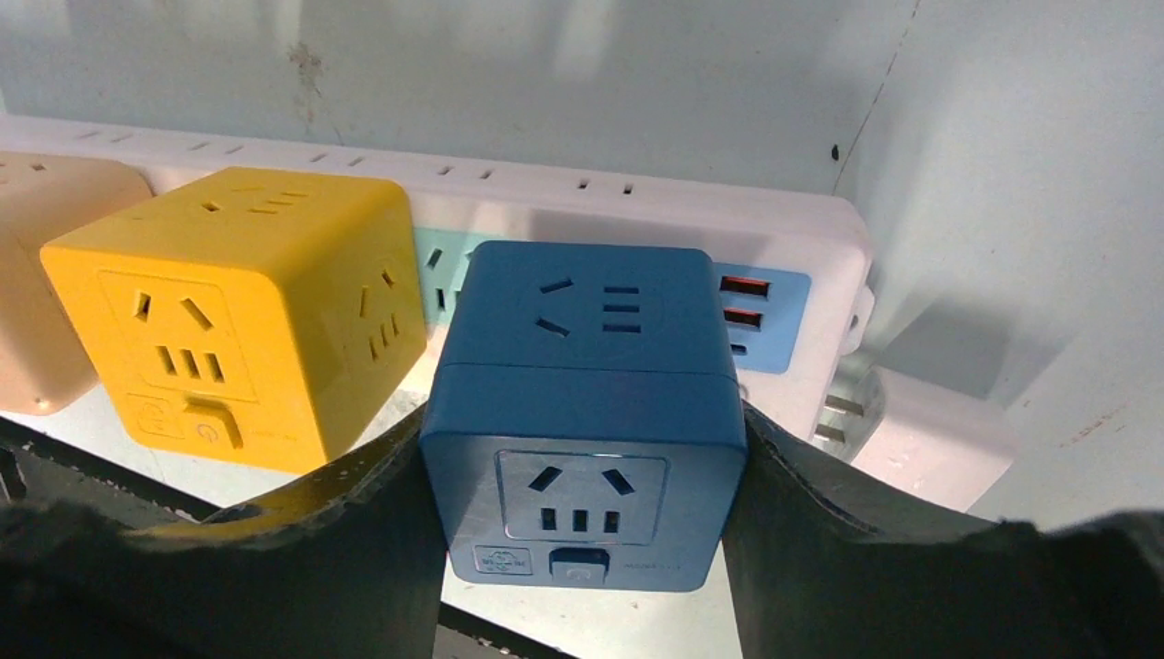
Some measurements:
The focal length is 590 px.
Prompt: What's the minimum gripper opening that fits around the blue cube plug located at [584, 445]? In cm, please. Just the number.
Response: 5.4

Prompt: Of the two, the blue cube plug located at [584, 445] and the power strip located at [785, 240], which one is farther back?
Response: power strip

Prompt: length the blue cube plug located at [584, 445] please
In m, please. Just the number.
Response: 0.076

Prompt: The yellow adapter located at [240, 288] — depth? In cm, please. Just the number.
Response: 11.9

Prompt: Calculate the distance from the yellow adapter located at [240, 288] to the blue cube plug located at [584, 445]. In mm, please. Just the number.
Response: 78

